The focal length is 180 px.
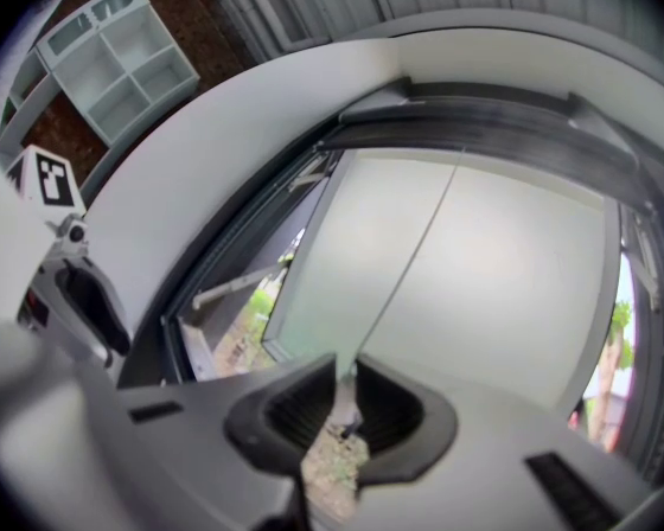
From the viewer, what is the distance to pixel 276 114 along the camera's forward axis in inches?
16.47

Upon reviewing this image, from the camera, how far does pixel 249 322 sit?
6.618 feet

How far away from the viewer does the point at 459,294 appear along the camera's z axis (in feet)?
1.06

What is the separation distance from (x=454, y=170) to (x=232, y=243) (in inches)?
23.14

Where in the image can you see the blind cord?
(409, 262)

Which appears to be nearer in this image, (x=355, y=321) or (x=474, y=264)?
(x=474, y=264)

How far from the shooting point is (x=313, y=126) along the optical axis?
1.673ft

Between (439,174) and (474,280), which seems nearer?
(474,280)

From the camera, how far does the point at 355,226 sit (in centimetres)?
51.1

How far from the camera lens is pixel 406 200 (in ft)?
1.44

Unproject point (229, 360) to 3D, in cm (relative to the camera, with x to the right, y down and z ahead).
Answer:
(-121.5, 110.9, 181.3)

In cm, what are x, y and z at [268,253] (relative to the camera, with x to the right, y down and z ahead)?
(-19.8, -3.9, 54.5)

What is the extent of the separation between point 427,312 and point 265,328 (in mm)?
503

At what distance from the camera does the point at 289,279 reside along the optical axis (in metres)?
0.57

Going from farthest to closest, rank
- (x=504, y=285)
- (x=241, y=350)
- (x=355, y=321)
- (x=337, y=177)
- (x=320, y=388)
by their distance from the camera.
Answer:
(x=241, y=350) > (x=337, y=177) > (x=355, y=321) > (x=504, y=285) > (x=320, y=388)

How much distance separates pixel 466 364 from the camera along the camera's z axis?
11.08 inches

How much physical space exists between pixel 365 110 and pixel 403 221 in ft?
1.25

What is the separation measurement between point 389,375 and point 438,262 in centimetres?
36.7
